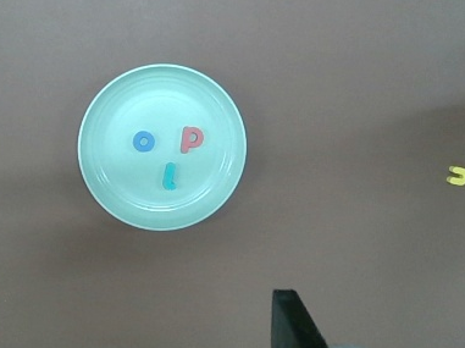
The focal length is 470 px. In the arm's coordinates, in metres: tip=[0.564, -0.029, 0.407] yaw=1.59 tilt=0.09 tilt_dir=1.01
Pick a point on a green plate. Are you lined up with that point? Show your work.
Green plate: pixel (110, 188)
Going straight down, the gripper lands at: (130, 127)
Error right in the image ≈ -0.025 m
Error up in the image ≈ -0.072 m
Image right, in the arm's axes = (cos(yaw), sin(yaw)) = (cos(1.59), sin(1.59)) = (-0.019, 1.000)
Image up, in the arm's axes = (-sin(yaw), cos(yaw)) = (-1.000, -0.019)
Move = error right × image right + error up × image up = -0.025 × (-0.019, 1.000) + (-0.072) × (-1.000, -0.019) = (0.072, -0.024) m
New position = tip + move = (0.564, -0.029) + (0.072, -0.024) = (0.636, -0.053) m
Distance to move = √(0.072² + (-0.024)²) = 0.076 m
Lined up (within 0.02 m)? 0.076 ≥ 0.02, so no
